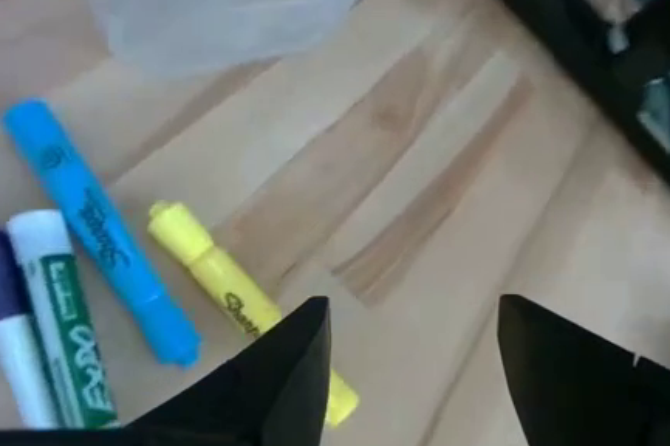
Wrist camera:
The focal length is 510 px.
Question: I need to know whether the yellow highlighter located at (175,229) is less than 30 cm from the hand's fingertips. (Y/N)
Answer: Y

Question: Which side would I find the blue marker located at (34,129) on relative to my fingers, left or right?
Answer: left

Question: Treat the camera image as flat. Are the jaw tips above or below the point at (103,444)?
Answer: above

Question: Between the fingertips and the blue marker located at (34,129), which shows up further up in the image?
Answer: the blue marker located at (34,129)

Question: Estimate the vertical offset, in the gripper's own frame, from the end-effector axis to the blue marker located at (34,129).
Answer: 2.7 cm up

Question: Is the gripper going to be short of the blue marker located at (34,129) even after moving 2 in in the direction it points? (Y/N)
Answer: Y

